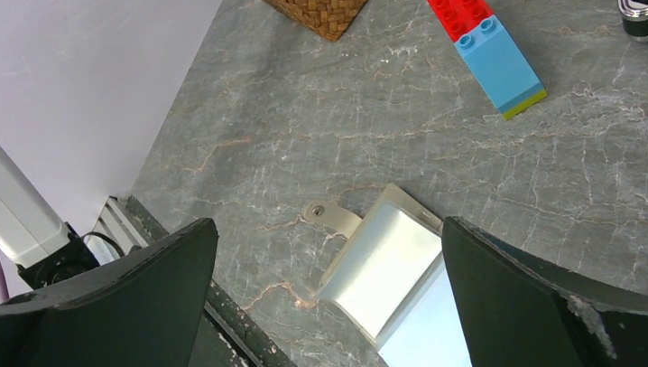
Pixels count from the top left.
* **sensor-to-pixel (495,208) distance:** 26.4 cm.
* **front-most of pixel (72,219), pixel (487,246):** Pixel (487,246).
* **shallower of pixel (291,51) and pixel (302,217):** Pixel (302,217).
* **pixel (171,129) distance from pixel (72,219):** 26.9 cm.
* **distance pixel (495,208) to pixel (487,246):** 17.2 cm.
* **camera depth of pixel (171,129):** 67.1 cm.
